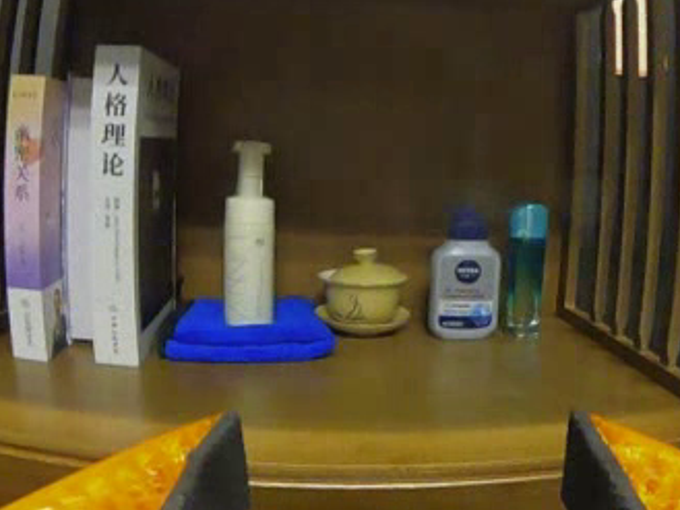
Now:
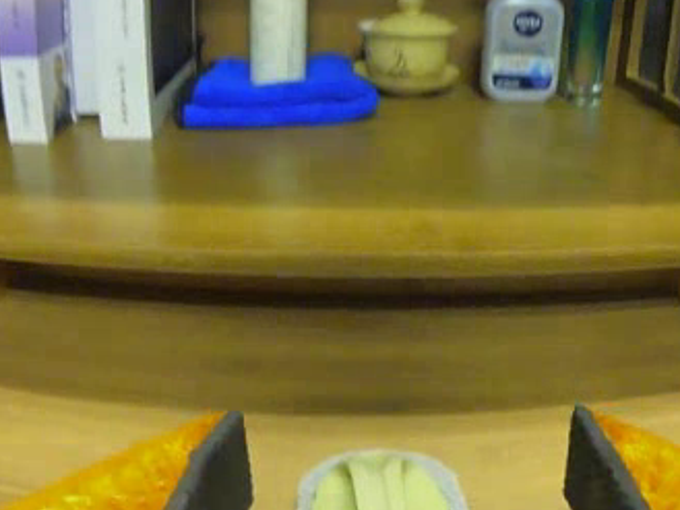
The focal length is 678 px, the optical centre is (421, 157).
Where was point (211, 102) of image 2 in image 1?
[191, 339]
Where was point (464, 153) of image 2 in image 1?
[413, 385]
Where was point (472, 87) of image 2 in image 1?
[421, 327]
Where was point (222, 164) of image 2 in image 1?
[199, 391]
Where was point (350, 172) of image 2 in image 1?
[308, 401]
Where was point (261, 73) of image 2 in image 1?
[234, 316]
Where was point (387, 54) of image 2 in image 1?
[344, 301]
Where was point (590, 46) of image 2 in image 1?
[525, 287]
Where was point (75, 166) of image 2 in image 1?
[70, 382]
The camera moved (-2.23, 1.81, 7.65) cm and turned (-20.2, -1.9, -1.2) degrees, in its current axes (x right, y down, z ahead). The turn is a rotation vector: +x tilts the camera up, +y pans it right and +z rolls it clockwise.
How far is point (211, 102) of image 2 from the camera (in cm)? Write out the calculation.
In image 1: (191, 339)
Lens distortion: too large to triangulate
Estimated depth ~ 43.7 cm
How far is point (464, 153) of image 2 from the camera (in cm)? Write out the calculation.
In image 1: (413, 385)
Lens distortion: too large to triangulate
Estimated depth ~ 41.7 cm
